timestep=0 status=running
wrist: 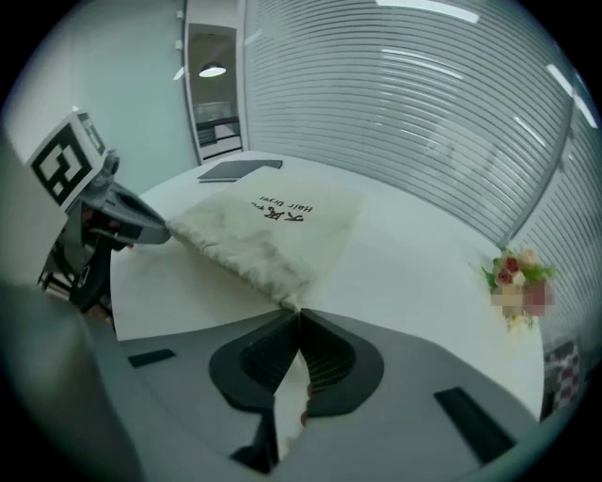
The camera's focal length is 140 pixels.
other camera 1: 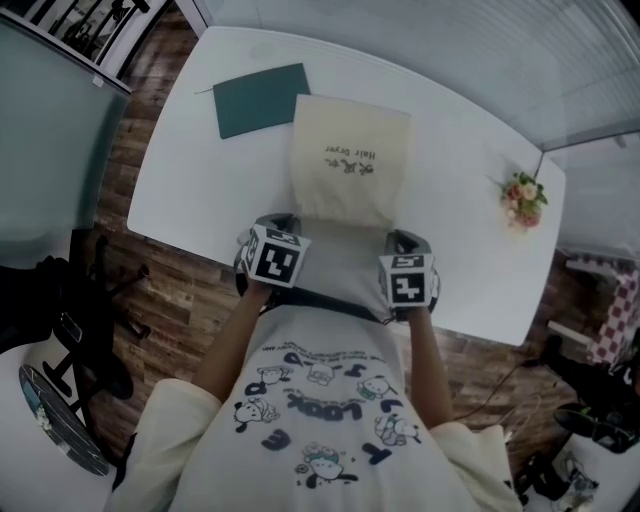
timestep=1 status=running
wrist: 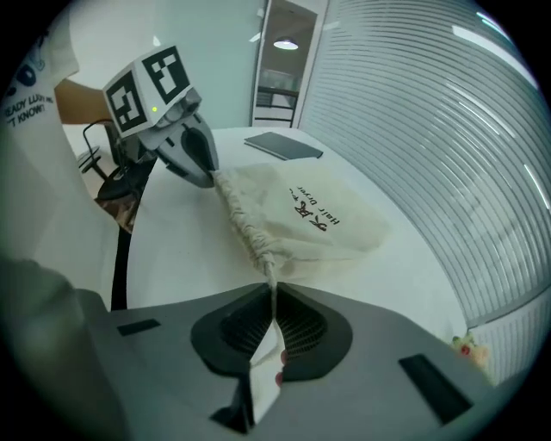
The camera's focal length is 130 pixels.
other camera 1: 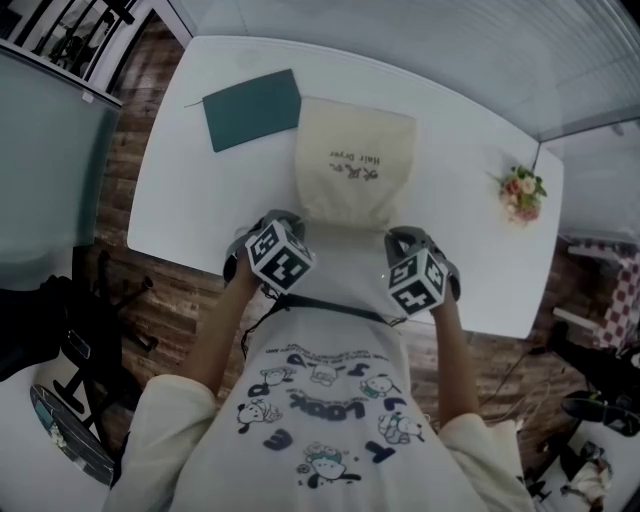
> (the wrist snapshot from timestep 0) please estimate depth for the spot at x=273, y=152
0.549 m from the camera.
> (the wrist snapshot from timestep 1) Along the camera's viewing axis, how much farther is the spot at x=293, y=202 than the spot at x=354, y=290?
Approximately 0.069 m.
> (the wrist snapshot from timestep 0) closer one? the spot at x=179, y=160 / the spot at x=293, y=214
The spot at x=293, y=214, I think.
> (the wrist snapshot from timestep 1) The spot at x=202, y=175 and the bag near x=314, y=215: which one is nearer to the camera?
It's the spot at x=202, y=175.
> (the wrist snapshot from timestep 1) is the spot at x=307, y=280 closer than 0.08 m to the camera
no
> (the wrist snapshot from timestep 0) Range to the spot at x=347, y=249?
About 0.182 m from the camera.
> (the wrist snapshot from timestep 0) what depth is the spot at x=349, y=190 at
It's roughly 0.299 m from the lens.
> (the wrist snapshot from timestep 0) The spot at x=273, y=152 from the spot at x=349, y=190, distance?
Close to 0.436 m.
